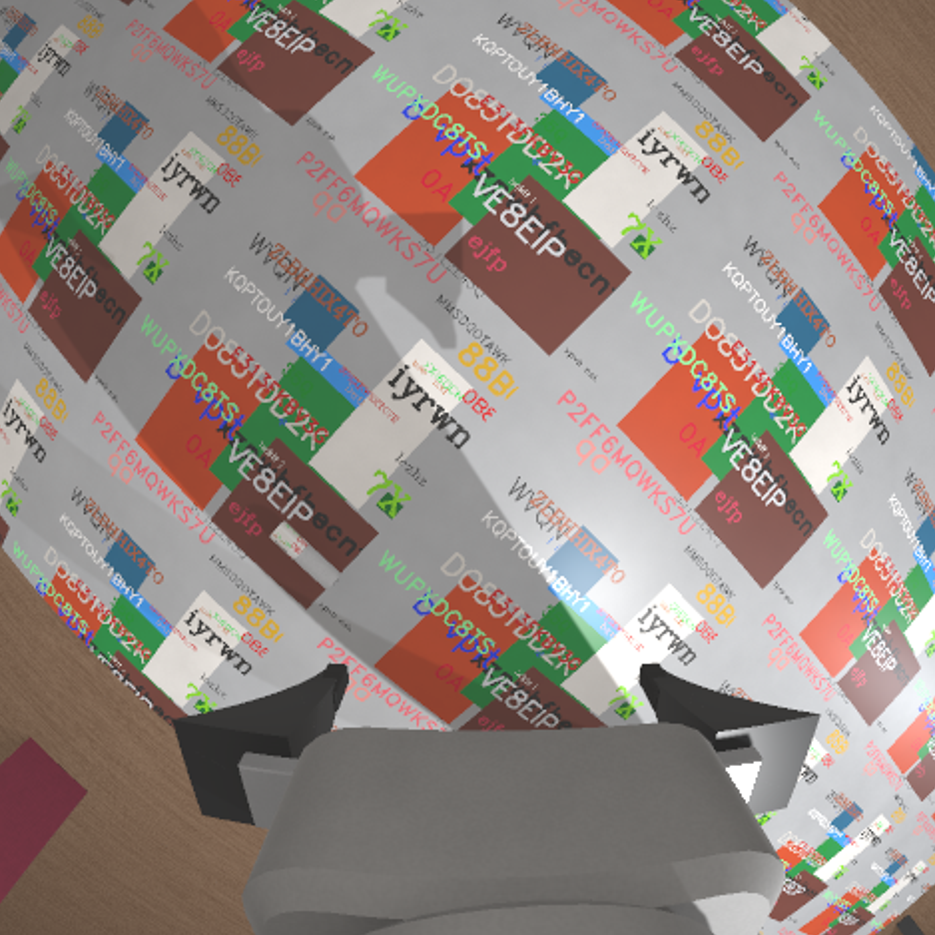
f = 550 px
remaining gripper advance to the battery at column 306, row 555, in millimetres? A rough figure will do.
163

Would lining up on the battery at column 306, row 555 mean heading right? True or false?
false

find the forward offset of the point at column 58, row 557 from the fingertips along the tool axis
Report lengths in millimetres. A rough figure will do.
173

After going 70 mm forward, am I still short of the point at column 539, row 321? True or false?
true

Give the lateral move that would center the gripper on the point at column 58, row 557. Report lengths in millimetres. A rough figure will do. Use signs: + is right.
-332

